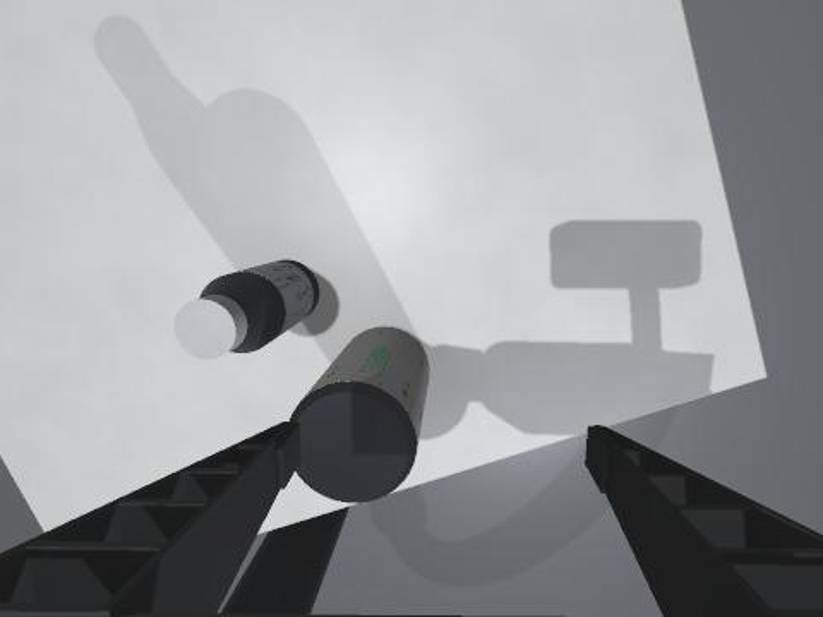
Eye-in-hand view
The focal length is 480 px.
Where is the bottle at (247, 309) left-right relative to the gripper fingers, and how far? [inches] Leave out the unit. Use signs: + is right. -4.0
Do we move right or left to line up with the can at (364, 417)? left
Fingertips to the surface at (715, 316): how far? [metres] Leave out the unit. 0.271
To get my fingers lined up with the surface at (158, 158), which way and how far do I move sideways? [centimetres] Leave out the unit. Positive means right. -19.7
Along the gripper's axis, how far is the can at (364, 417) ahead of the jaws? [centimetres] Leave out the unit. 7.1
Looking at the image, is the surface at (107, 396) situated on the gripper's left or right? left
